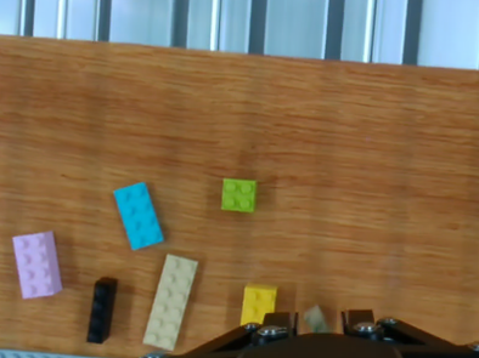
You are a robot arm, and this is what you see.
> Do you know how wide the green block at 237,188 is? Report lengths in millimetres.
16 mm
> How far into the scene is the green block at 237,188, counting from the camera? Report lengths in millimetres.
275 mm
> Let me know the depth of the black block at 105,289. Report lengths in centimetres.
27.8 cm
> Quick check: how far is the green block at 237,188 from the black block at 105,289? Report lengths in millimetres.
84 mm
